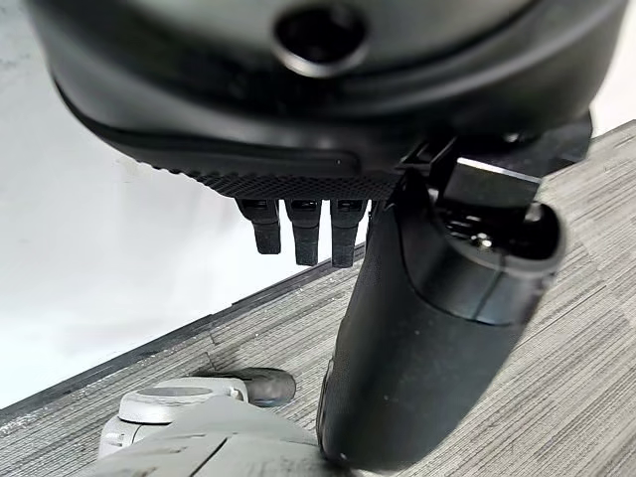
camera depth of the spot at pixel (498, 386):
25.0 inches
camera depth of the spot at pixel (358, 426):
3.0 inches
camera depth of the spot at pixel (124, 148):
2.4 inches
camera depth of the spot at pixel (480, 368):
2.4 inches
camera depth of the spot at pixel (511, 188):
2.1 inches
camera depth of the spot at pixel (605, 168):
34.0 inches
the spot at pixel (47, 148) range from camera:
8.7 inches
